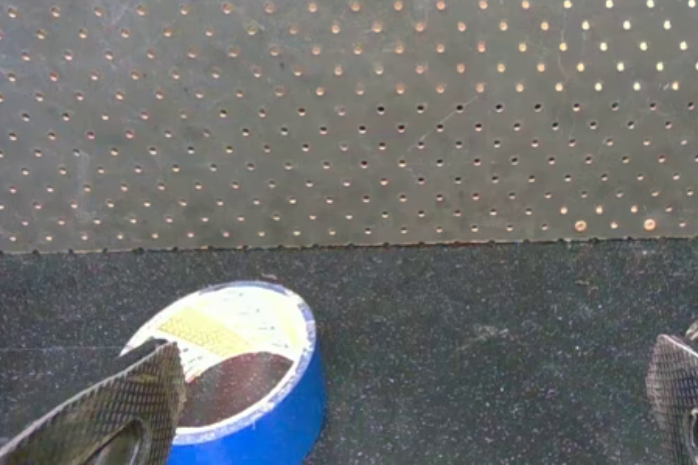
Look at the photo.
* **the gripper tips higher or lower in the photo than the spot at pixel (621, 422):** higher
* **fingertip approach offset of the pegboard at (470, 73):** 9.8 inches
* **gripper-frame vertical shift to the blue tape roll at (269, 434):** down by 4.7 inches
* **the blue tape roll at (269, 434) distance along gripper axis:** 2.6 inches
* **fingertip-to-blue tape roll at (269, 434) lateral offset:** left by 2.5 inches
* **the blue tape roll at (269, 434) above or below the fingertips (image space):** below
